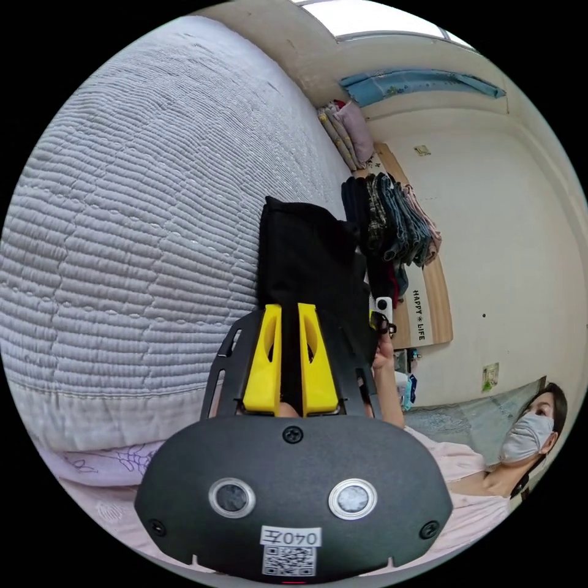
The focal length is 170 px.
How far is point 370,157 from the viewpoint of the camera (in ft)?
4.65

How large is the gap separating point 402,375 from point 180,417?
1311 millimetres

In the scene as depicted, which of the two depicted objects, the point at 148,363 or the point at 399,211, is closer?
the point at 148,363

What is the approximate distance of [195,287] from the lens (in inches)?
5.40

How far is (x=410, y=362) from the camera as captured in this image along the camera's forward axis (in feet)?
3.78

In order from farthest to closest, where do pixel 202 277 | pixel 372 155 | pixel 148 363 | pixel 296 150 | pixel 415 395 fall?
pixel 372 155
pixel 415 395
pixel 296 150
pixel 202 277
pixel 148 363

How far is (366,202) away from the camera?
0.76m

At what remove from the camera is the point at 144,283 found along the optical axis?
9.9 centimetres

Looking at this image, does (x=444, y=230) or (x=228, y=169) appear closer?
(x=228, y=169)

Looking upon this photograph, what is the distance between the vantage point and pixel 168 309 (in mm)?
116

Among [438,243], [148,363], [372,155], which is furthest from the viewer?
[372,155]

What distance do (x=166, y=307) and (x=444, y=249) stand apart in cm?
174.0

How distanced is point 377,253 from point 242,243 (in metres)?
0.92

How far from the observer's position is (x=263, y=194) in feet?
0.79

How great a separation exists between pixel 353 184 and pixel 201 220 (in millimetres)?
947

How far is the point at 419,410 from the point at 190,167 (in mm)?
1947

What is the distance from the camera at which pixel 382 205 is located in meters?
0.75

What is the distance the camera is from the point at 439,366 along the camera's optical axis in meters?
1.07

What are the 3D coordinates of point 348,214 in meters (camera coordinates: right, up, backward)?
(0.266, 0.427, -0.781)

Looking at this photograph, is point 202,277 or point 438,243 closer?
point 202,277

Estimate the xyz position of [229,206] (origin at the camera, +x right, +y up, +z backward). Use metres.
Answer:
(-0.078, 0.110, -0.179)

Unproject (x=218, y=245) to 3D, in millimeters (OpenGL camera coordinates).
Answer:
(-79, 55, -161)

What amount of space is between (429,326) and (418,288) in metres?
0.32
